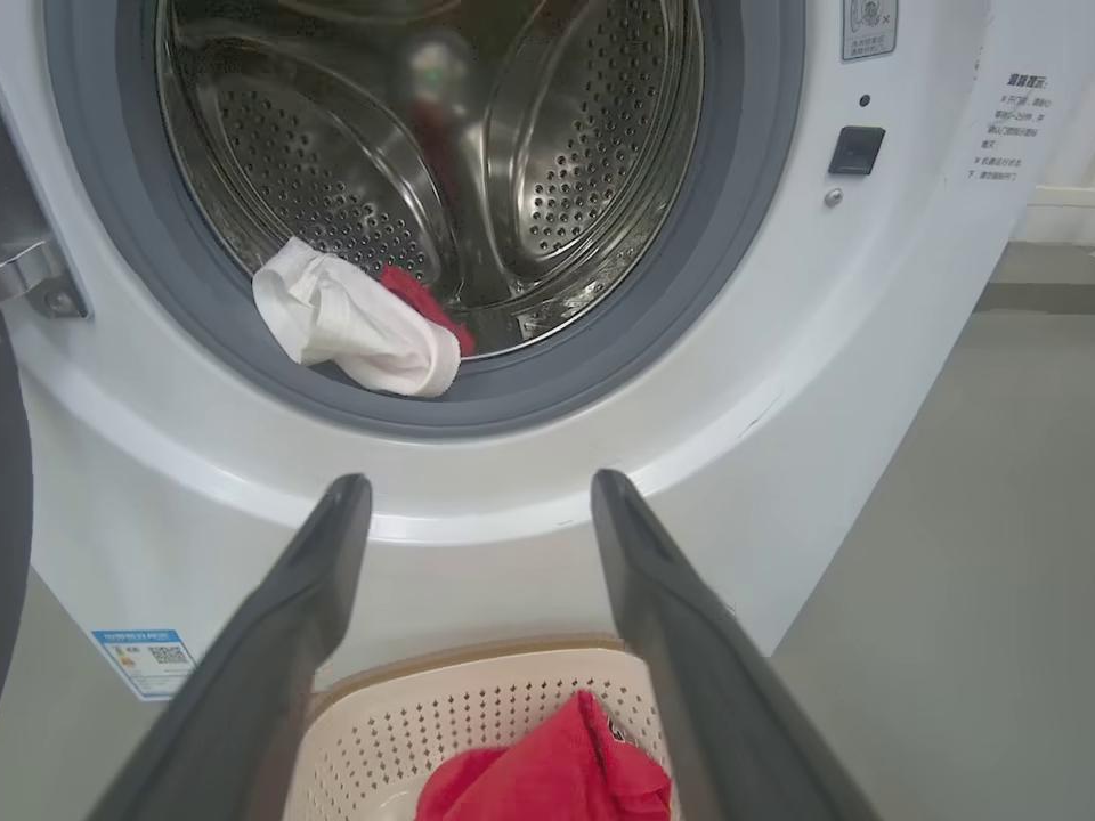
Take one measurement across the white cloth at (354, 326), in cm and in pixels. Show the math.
Actual span ~ 13.6 cm
Edge pixels: (252, 279), (456, 374)
Span in pixels = sqrt((456 - 252)**2 + (374 - 279)**2) = 225 px
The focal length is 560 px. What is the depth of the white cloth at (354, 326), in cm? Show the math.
Depth = focal length * actual span / span in pixels = 560 * 13.6 / 225 = 33.8 cm
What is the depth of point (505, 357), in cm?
38.0
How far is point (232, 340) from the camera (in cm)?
31.4
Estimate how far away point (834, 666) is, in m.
0.556
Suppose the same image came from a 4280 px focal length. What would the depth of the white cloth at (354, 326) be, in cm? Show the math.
Depth = focal length * actual span / span in pixels = 4280 * 13.6 / 225 = 258.7 cm
